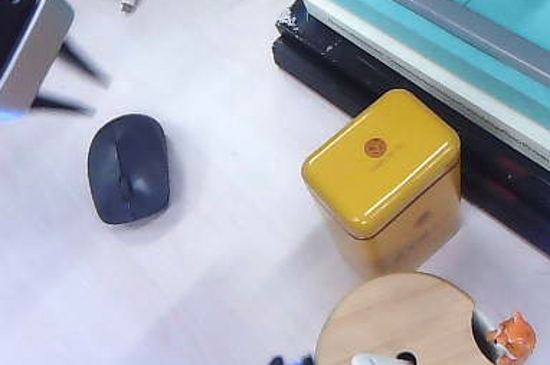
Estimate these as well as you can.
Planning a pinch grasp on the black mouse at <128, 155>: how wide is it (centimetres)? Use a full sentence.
The black mouse at <128, 155> has a width of 6.2cm.
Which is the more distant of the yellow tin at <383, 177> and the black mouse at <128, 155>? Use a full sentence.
For the yellow tin at <383, 177> versus the black mouse at <128, 155>, the deeper object is the black mouse.
